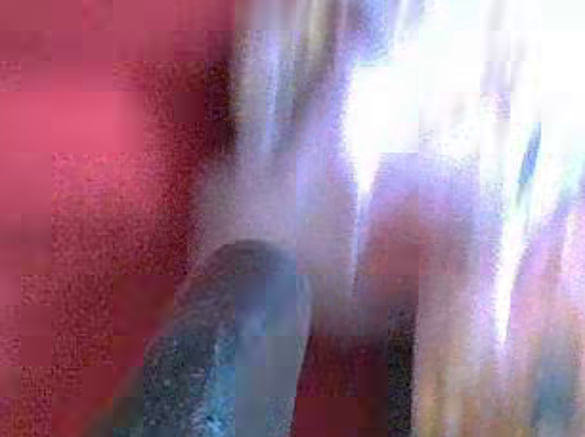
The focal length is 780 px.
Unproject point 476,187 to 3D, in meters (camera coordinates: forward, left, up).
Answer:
(0.369, -0.090, 0.015)

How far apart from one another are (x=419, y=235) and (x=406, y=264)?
0.073 ft

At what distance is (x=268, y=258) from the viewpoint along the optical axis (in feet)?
0.329

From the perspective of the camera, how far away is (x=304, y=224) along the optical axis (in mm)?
398

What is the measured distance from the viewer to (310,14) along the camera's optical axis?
14.05 inches

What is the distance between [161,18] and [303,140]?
8.4 centimetres

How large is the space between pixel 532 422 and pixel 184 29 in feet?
0.807

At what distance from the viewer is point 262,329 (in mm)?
82

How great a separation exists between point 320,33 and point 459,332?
0.526 feet

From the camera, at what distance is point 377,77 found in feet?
1.181

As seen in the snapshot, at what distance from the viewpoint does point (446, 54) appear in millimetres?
360

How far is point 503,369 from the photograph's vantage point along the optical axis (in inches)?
14.54

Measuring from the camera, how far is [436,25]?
363mm

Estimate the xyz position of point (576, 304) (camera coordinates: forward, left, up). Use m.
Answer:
(0.350, -0.135, -0.041)

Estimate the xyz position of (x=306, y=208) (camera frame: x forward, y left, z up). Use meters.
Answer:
(0.390, -0.008, 0.004)

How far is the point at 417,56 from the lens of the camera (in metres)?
0.361
